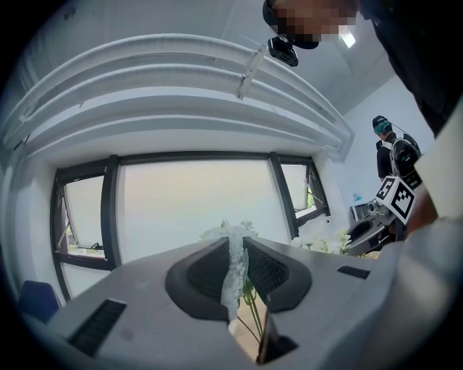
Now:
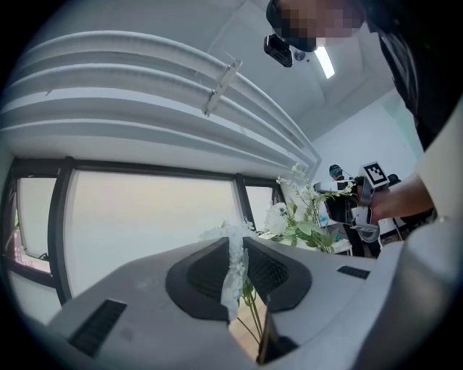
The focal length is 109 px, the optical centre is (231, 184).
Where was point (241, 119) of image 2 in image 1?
[272, 99]
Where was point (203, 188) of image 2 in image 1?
[241, 168]
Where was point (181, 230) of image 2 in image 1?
[226, 207]
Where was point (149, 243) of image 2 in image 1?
[198, 220]
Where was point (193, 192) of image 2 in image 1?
[233, 172]
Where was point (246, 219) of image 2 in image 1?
[284, 197]
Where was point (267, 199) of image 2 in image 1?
[301, 177]
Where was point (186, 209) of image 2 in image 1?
[228, 188]
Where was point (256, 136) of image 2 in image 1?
[287, 113]
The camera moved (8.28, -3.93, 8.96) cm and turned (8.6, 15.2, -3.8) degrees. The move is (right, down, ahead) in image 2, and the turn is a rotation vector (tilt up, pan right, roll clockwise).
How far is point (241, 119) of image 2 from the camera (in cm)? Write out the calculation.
In image 1: (272, 99)
Lens distortion: too large to triangulate
Estimated depth ≈ 81.1 cm
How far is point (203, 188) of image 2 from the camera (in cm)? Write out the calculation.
In image 1: (241, 168)
Lens distortion: small
With the camera's turn undone = (241, 168) rotated by (-8.6, -15.2, 3.8) degrees = (212, 184)
Disparity in x = 212 - 203 = 9 px, too small to triangulate
Estimated depth ≈ 105.4 cm
